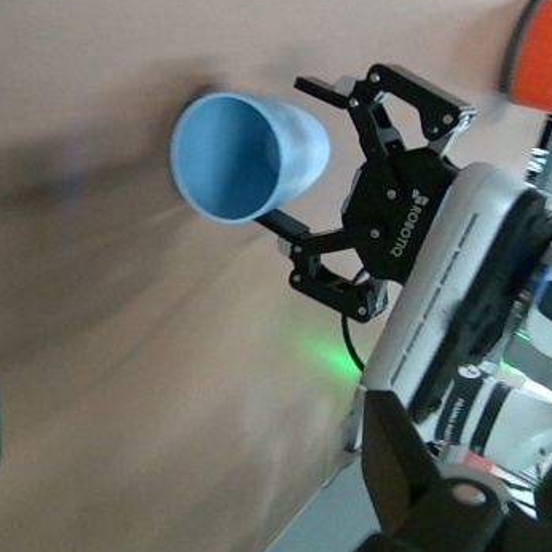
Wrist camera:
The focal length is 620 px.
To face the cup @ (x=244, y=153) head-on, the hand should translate 3 cm to the right and 6 cm up.
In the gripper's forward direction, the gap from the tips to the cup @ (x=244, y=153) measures 27 cm.
